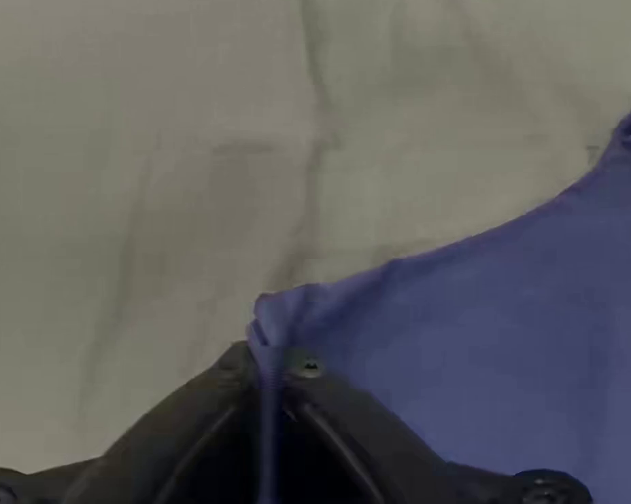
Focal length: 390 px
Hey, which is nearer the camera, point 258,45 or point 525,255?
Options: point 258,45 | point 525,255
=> point 525,255
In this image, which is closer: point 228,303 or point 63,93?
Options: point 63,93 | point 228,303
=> point 228,303
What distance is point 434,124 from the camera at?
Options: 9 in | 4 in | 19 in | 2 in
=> 9 in
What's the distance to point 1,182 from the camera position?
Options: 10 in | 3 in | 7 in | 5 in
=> 7 in
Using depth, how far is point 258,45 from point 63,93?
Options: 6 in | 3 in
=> 6 in
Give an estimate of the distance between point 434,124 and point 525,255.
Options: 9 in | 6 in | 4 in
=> 4 in
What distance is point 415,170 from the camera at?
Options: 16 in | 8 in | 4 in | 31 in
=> 8 in
